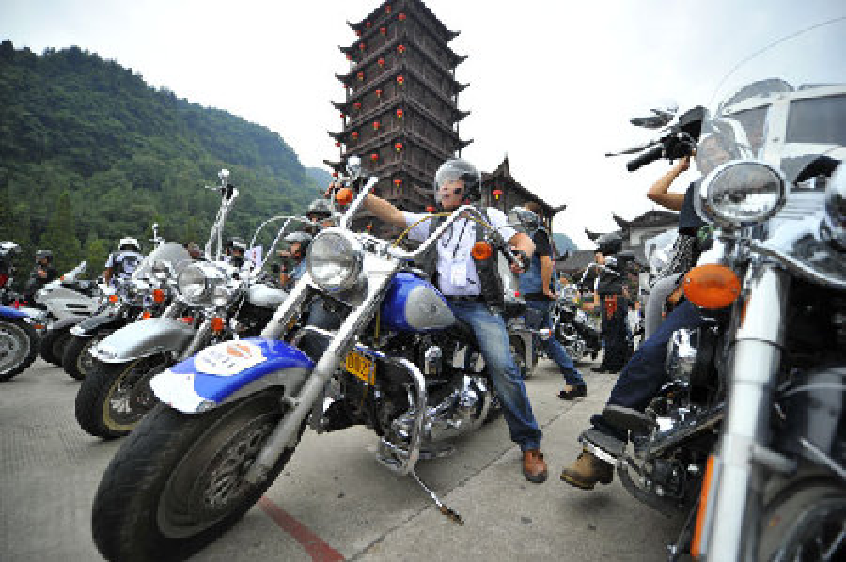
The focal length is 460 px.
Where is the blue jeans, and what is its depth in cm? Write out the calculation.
Location: (501, 371)
Endpoints: (469, 301), (534, 448)
Size in pixels = sqrt((534 - 469)^2 + (448 - 301)^2) = 161 px
True size ≈ 72.9 cm
Depth = focal length * true size / size in pixels = 460 * 72.9 / 161 = 208.3 cm
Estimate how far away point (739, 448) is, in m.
0.94
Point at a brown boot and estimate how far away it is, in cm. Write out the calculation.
Location: (587, 472)
Endpoints: (561, 474), (613, 468)
Size in pixels = sqrt((613 - 561)^2 + (474 - 468)^2) = 52 px
True size ≈ 20.4 cm
Depth = focal length * true size / size in pixels = 460 * 20.4 / 52 = 180.5 cm
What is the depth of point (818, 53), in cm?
139.6
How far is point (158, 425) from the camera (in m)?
1.32
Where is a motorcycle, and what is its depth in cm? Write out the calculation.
Location: (175, 333)
Endpoints: (79, 425), (294, 218)
Size in pixels = sqrt((294 - 79)^2 + (425 - 218)^2) = 298 px
True size ≈ 148.4 cm
Depth = focal length * true size / size in pixels = 460 * 148.4 / 298 = 229.1 cm
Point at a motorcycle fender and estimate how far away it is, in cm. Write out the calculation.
Location: (232, 374)
Endpoints: (153, 390), (311, 359)
Size in pixels = sqrt((311 - 153)^2 + (390 - 359)^2) = 161 px
True size ≈ 49.3 cm
Depth = focal length * true size / size in pixels = 460 * 49.3 / 161 = 140.9 cm
